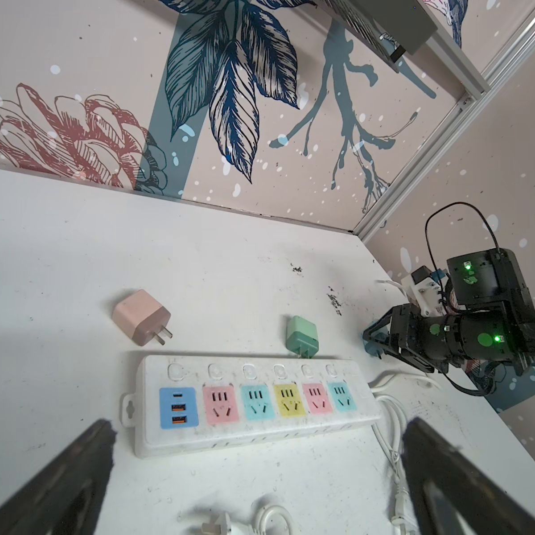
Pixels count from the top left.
Q: If the white power strip slides left in the image, does the sideways gap between it and the green plug get smaller?
A: no
Q: For an observer way out past the green plug and the white power strip, facing the camera, which would be the foreground object, the green plug or the white power strip?
A: the green plug
Q: After rotating the image 360 degrees, is the white power strip on the left or right of the green plug?
A: left
Q: If a background remover erased everything farther away than the nearer of the white power strip and the green plug, would the white power strip survive?
A: yes
